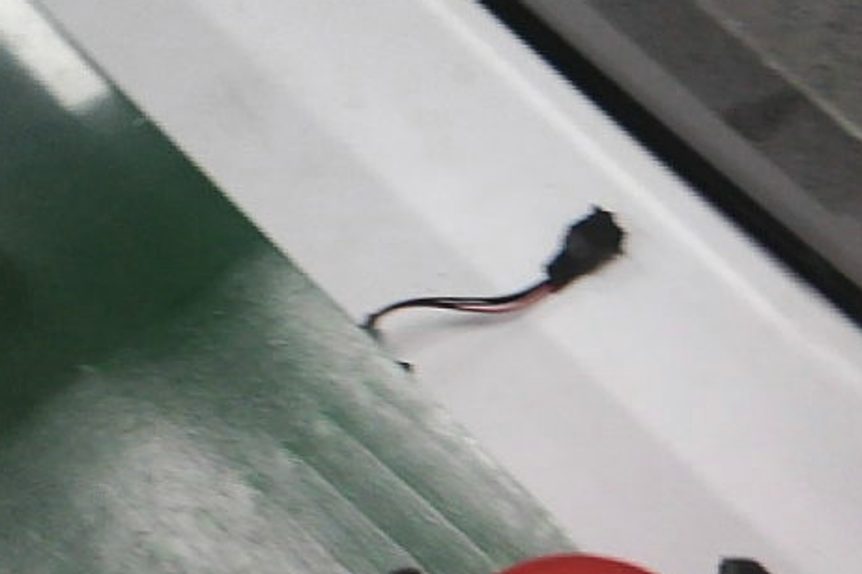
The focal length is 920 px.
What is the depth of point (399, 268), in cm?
38.6
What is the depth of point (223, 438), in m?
0.28
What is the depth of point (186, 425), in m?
0.28
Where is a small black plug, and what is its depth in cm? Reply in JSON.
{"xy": [595, 238], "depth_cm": 39.1}
